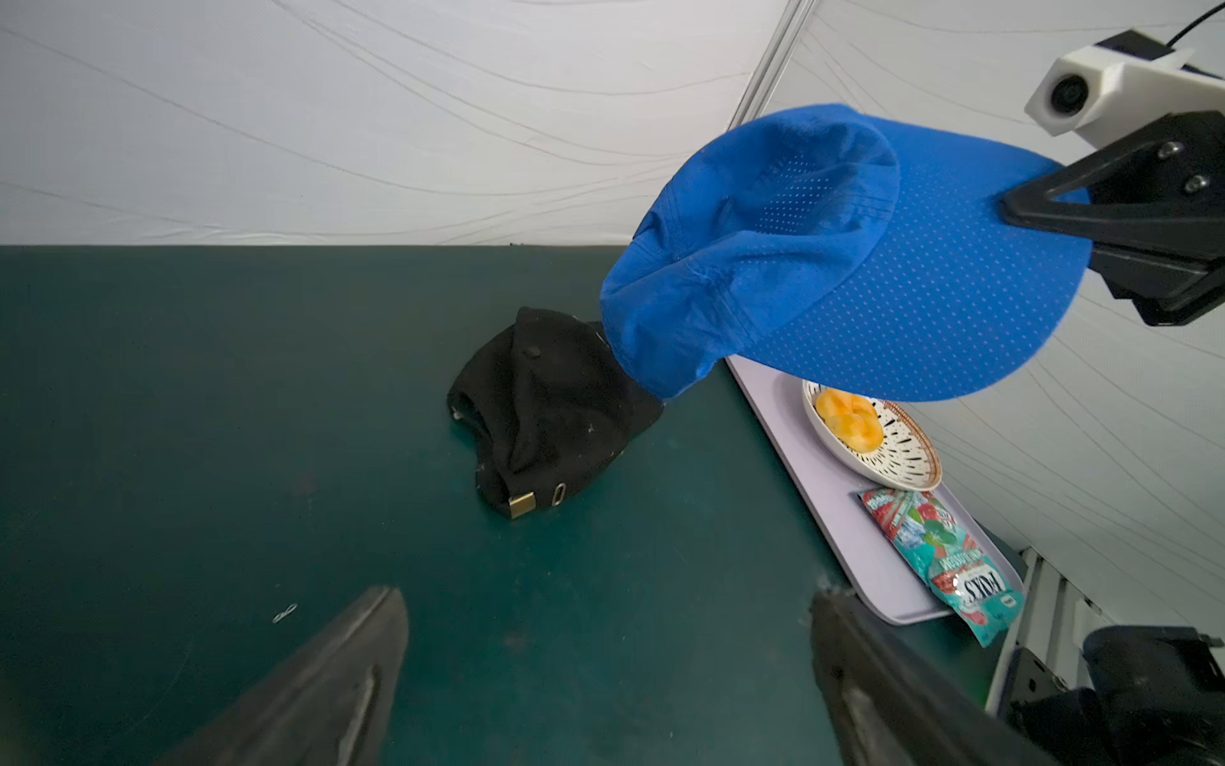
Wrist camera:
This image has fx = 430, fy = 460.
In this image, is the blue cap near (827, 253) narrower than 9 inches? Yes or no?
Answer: Yes.
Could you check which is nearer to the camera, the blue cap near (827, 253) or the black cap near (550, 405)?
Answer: The blue cap.
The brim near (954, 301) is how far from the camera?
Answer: 7.5 inches.
